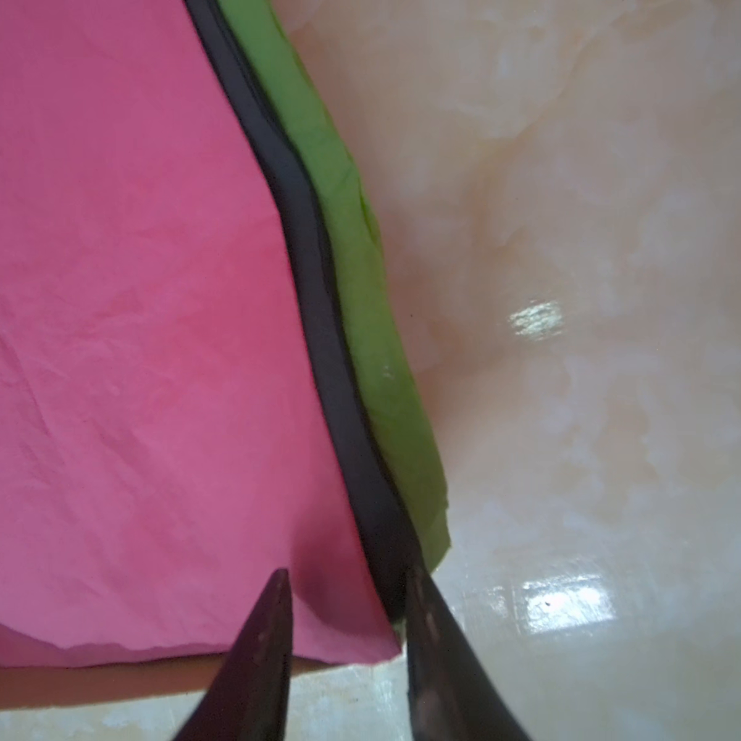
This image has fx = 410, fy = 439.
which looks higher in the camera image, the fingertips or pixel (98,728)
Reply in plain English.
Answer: The fingertips are higher in the camera image.
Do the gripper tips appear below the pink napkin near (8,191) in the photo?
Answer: Yes.
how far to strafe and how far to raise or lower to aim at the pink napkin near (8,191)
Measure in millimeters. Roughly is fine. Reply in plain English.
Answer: Roughly 96 mm left and 75 mm up.
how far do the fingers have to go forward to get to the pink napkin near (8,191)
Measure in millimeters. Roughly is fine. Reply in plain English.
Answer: About 61 mm.
